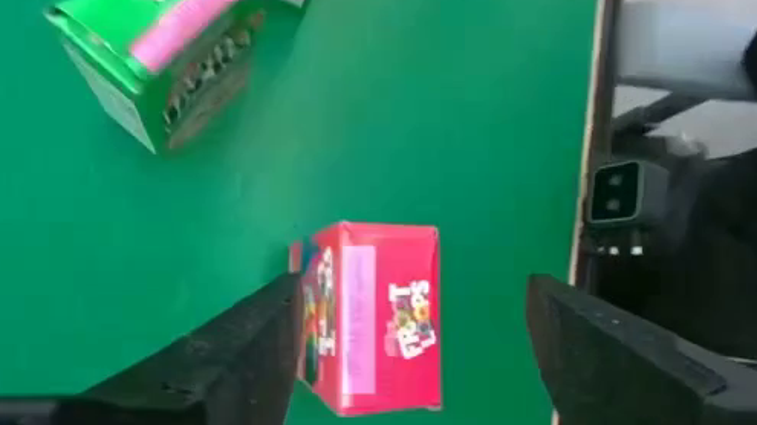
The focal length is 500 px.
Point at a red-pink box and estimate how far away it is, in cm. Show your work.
Location: (364, 263)
Endpoints: (363, 223), (367, 413)
Apparent size = √((367 − 363)² + (413 − 223)²) = 190 px
Real size ≈ 7.0 cm
Distance = focal length × real size ÷ apparent size = 500 × 7.0 ÷ 190 = 18.4 cm
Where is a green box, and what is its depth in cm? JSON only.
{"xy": [158, 22], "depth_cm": 17.3}
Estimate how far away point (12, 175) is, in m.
0.259
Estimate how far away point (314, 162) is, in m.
0.315
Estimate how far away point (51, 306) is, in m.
0.257
